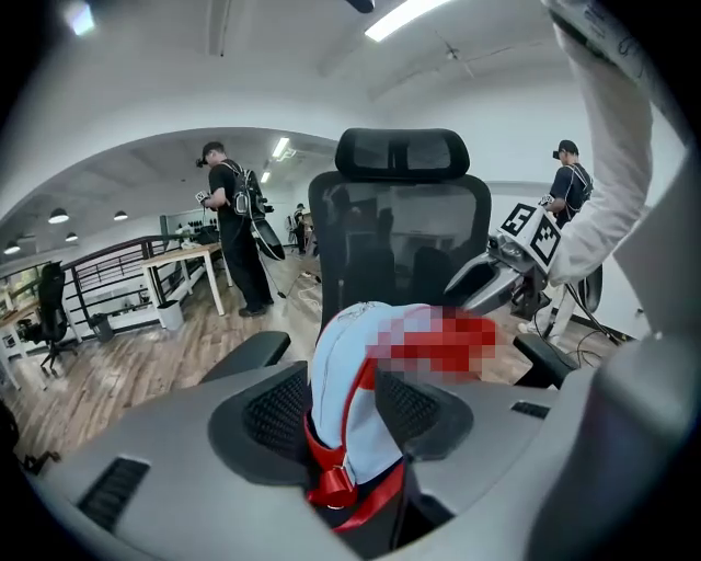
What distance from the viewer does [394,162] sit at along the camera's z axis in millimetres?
384

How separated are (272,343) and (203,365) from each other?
1.205 meters

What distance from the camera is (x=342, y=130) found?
6.458 ft

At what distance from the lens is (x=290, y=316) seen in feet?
5.355

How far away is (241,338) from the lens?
124.5 cm

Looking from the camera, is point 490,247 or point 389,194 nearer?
point 490,247

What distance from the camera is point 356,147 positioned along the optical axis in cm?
37.0

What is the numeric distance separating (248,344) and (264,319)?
146.6cm

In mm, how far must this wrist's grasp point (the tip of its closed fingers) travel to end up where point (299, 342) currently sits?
1278

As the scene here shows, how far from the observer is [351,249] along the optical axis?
16.66 inches

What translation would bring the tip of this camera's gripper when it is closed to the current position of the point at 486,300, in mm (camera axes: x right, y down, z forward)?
(170, -28, 65)

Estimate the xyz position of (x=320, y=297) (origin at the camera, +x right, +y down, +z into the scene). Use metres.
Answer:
(-0.345, 0.206, 2.055)

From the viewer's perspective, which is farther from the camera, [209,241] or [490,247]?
[209,241]

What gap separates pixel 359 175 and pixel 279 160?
4.792 metres

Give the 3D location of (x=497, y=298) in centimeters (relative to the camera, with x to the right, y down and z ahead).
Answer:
(19.3, 2.2, 16.9)

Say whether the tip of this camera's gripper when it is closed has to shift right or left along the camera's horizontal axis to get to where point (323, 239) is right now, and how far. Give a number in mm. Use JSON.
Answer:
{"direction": "left", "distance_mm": 72}

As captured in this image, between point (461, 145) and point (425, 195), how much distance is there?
0.555 ft

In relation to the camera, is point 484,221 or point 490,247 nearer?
point 490,247

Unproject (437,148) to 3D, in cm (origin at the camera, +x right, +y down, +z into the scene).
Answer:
(23.7, -35.1, 33.5)

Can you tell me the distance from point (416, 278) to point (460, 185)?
0.991ft

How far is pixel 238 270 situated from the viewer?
1.410 meters

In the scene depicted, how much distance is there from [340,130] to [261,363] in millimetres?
2923

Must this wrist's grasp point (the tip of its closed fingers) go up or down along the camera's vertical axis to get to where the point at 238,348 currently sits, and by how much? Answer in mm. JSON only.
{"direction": "down", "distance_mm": 70}

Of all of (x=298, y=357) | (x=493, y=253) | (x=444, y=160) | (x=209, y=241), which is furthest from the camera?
(x=209, y=241)

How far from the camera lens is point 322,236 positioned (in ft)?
1.415

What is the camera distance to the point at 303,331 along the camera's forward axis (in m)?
1.388

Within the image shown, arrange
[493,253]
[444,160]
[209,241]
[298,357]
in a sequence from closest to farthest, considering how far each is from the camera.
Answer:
1. [493,253]
2. [444,160]
3. [298,357]
4. [209,241]
